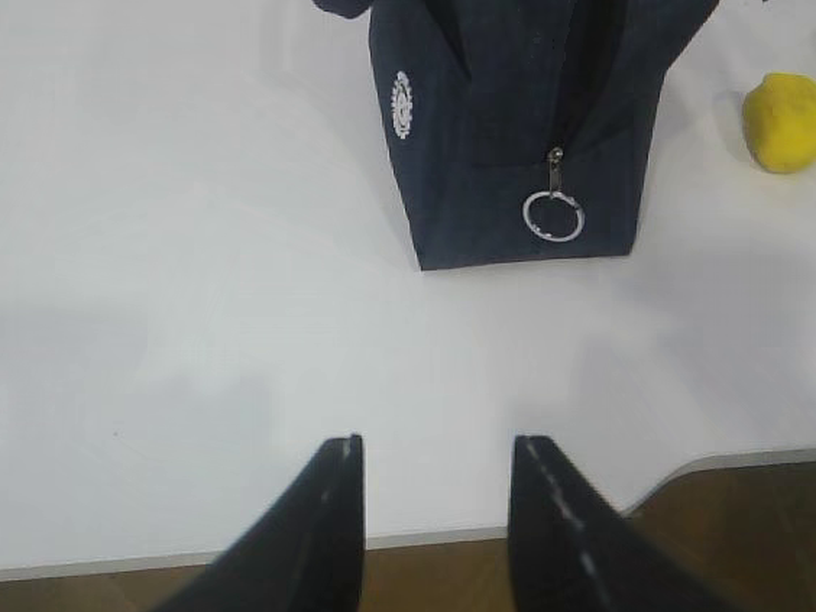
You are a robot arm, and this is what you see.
Question: To push the lemon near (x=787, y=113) off the nearer of the photo's left and right edges, which side of it do I poke, left or right?
Answer: left

Question: To nudge the lemon with the gripper, which way should the gripper head, right or left, from the camera's view?
Answer: right

